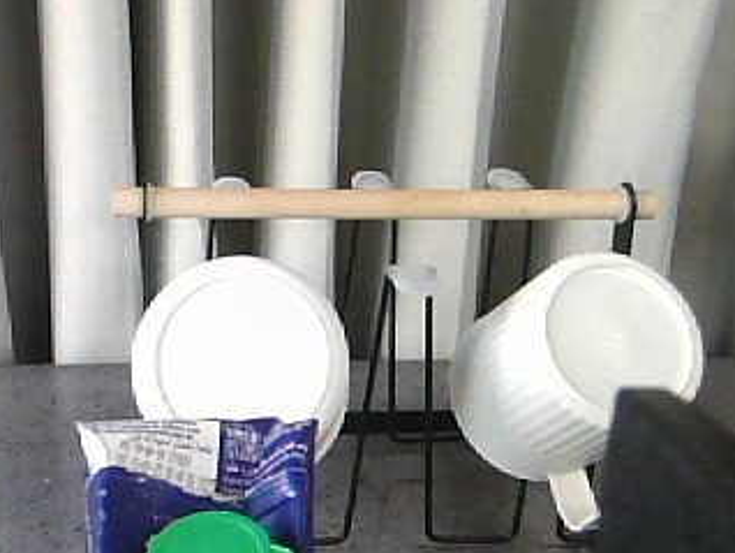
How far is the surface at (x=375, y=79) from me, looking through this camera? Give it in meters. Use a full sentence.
The distance from the camera to the surface at (x=375, y=79) is 0.658m.

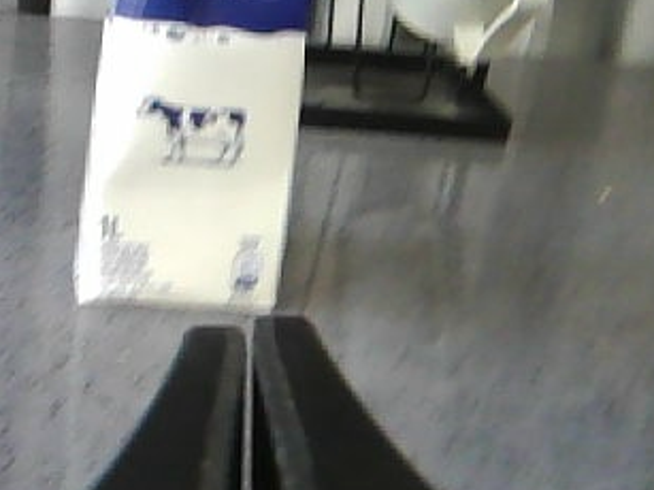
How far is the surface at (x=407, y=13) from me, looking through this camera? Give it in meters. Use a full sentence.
The distance from the camera to the surface at (x=407, y=13) is 0.585m.

